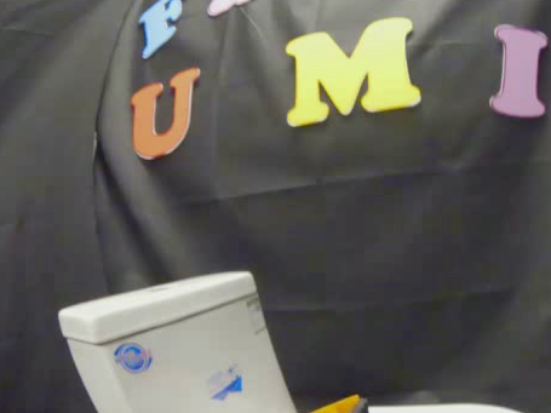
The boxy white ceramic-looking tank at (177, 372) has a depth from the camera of 508 mm.
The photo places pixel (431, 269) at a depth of 996 mm.
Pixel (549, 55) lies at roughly 802 mm from the camera.
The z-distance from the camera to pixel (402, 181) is 1015 mm.
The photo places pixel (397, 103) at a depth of 995 mm.
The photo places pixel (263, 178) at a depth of 1196 mm.
